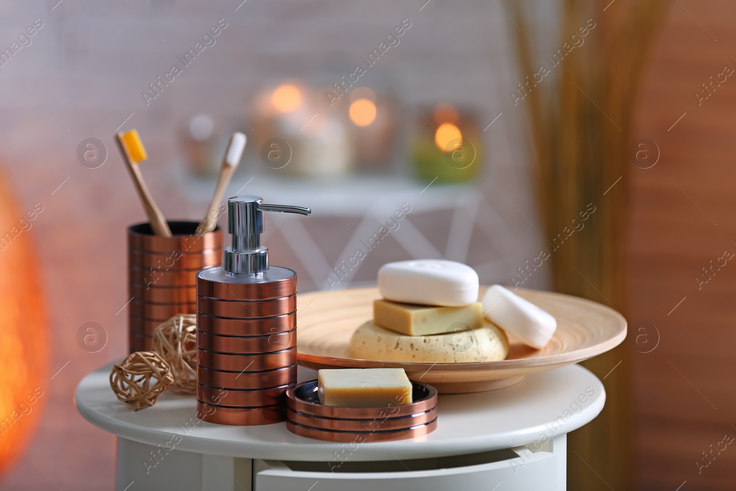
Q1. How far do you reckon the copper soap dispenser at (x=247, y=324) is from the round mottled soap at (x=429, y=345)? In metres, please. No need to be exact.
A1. Going straight from the copper soap dispenser at (x=247, y=324) to the round mottled soap at (x=429, y=345) covers 0.16 m.

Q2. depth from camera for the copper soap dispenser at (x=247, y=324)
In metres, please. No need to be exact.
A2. In this image, the depth of the copper soap dispenser at (x=247, y=324) is roughly 0.80 m.

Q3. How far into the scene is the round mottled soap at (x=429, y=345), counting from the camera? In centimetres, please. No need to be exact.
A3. From where the picture was taken, the round mottled soap at (x=429, y=345) is about 88 cm away.

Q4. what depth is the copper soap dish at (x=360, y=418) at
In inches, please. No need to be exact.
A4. The depth of the copper soap dish at (x=360, y=418) is 30 in.

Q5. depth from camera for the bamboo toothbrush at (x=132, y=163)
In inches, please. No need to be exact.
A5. Seen from the camera, the bamboo toothbrush at (x=132, y=163) lies at a depth of 37 in.

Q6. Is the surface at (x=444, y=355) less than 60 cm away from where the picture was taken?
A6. no

